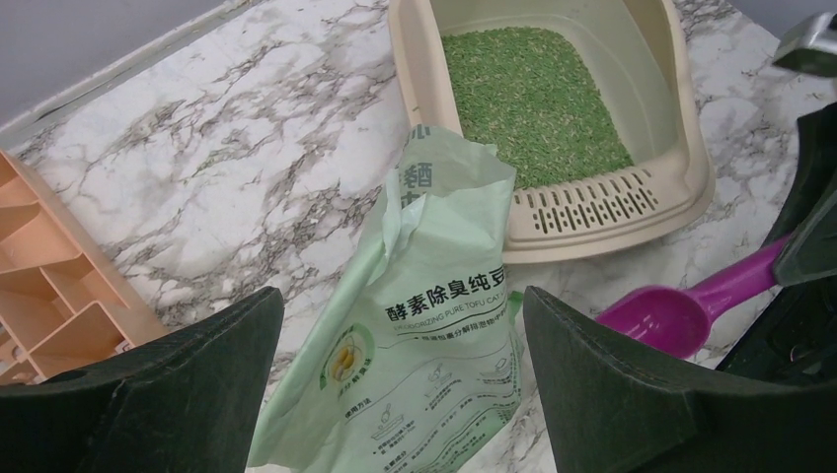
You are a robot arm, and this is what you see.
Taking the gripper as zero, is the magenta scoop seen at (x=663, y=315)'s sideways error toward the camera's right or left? right
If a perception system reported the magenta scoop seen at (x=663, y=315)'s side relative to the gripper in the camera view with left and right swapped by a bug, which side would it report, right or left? left
